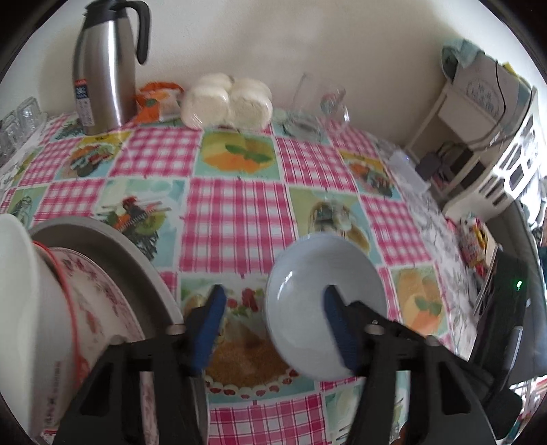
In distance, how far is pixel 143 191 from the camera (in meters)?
0.214

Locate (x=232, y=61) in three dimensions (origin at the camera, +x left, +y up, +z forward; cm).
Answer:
(8.6, 37.3, 33.0)

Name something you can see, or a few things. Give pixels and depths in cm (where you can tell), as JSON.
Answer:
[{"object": "white dish", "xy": [13, 274]}, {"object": "floral pink-patterned dish", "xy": [99, 301], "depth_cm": 11.2}, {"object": "checked table", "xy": [236, 212], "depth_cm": 23.2}, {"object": "steel thermos jug", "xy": [103, 68]}, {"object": "grey plate", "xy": [112, 246], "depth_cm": 11.6}, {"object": "orange packet", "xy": [154, 99], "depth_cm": 25.7}]

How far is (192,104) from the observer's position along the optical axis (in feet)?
0.831

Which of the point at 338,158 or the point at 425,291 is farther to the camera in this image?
the point at 338,158

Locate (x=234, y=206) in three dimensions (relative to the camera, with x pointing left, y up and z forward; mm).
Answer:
(44, 33, 236)

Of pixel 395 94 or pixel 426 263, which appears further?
pixel 395 94

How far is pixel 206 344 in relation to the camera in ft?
0.245

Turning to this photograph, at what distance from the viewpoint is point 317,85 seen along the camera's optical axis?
0.269 metres

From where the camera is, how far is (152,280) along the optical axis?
4.47 inches

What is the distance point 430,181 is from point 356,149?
0.270 meters

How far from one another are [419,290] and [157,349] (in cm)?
31.5

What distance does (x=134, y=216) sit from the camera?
195mm

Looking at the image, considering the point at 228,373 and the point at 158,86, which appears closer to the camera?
the point at 228,373

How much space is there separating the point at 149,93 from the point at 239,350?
419 millimetres

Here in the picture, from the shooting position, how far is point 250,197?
0.248 meters

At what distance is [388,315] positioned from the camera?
21.1cm

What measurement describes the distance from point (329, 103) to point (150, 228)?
1.064ft
